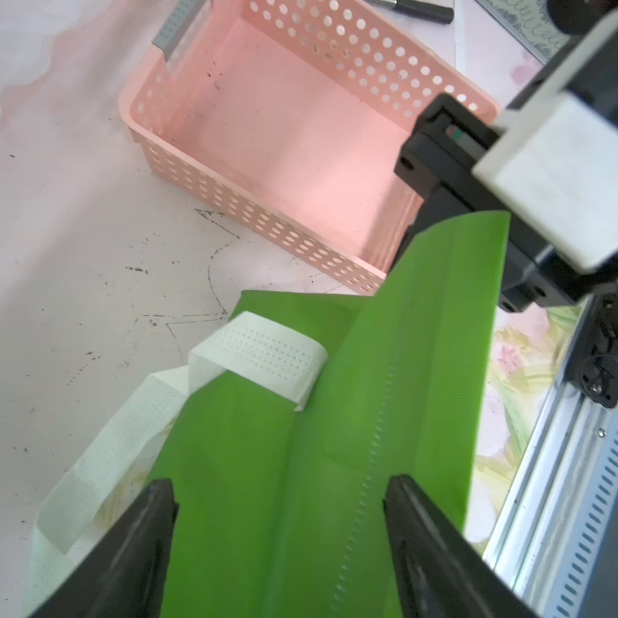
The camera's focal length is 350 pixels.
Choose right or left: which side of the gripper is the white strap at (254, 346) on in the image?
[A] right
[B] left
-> [B] left
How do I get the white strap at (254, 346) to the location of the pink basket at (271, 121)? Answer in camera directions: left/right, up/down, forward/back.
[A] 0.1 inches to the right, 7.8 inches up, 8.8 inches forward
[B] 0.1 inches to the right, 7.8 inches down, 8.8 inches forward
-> [A] 0.1 inches to the right, 7.8 inches up, 8.8 inches forward
